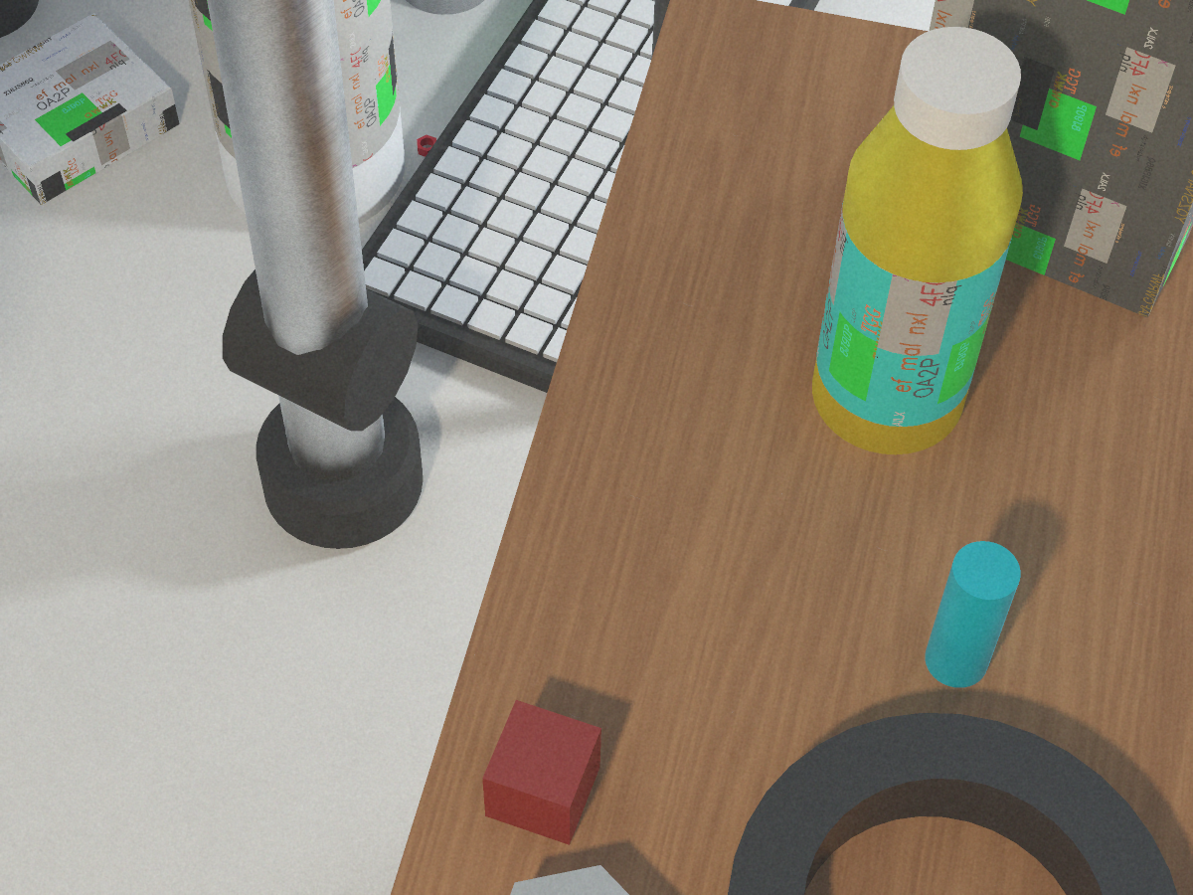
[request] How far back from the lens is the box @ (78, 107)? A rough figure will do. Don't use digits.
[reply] one hundred centimetres
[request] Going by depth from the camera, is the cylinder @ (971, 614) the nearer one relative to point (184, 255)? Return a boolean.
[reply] true
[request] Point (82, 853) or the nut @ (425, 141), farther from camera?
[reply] the nut @ (425, 141)
